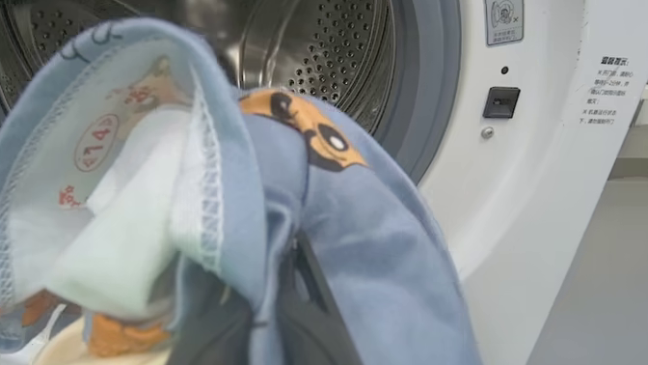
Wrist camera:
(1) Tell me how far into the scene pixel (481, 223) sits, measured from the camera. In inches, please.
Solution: About 14.6 inches.
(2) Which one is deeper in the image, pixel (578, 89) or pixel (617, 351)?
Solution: My answer is pixel (617, 351).
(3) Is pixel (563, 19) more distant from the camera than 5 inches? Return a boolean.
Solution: true
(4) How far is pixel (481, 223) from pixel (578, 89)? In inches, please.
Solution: Roughly 4.5 inches in a straight line.
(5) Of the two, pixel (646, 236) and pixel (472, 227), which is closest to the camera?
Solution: Pixel (472, 227) is nearer.
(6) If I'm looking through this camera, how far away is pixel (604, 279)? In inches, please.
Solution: Roughly 34.7 inches from the viewpoint.
